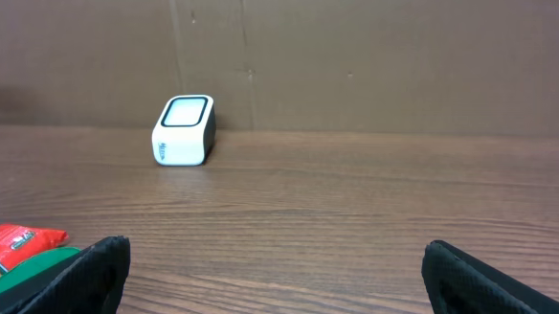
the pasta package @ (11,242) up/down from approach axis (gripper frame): 0.16 metres down
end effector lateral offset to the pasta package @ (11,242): 0.28 metres to the left
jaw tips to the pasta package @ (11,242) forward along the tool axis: 0.17 metres
